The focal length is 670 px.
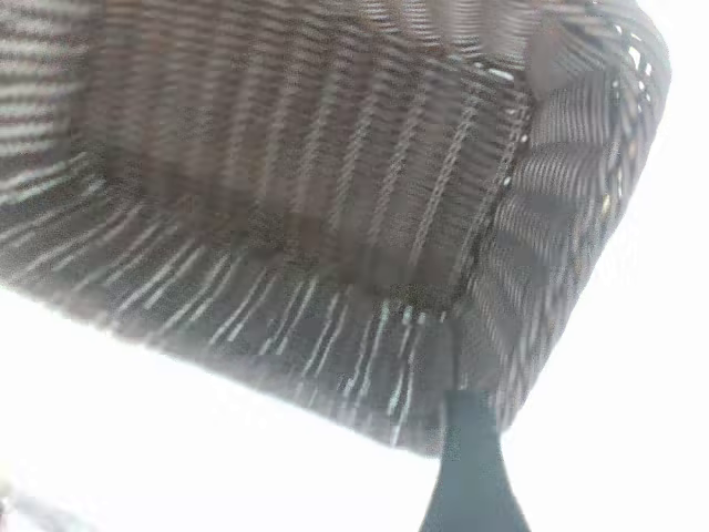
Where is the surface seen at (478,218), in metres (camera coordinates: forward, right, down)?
(0.333, 0.064, -0.026)

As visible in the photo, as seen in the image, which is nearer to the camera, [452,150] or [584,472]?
[452,150]

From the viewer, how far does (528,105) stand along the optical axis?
314mm

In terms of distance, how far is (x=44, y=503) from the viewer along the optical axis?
18.52 inches

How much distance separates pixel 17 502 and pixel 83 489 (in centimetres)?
5.7

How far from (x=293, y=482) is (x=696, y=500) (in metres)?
0.23

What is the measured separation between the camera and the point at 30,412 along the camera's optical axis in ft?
1.50

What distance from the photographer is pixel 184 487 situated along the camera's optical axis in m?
0.44

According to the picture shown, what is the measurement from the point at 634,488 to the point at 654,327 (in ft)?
0.30

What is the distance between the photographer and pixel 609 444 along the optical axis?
371 mm

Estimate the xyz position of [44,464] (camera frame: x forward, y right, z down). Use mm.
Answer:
(464, -207, 132)

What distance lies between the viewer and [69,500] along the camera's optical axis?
1.528 ft

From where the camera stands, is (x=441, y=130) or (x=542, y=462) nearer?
(x=441, y=130)

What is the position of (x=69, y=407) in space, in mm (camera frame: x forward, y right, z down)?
(450, -185, 90)

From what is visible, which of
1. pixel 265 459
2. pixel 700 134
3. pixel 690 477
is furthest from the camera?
pixel 265 459

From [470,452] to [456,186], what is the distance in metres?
0.24

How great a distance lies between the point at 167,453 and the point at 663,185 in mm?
333

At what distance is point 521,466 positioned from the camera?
386 mm

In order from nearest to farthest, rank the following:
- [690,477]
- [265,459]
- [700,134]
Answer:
[700,134] → [690,477] → [265,459]

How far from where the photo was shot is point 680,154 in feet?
1.07

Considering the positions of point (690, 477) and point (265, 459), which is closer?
point (690, 477)

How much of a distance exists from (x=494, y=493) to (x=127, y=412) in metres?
0.39

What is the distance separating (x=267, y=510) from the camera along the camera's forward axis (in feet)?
1.42
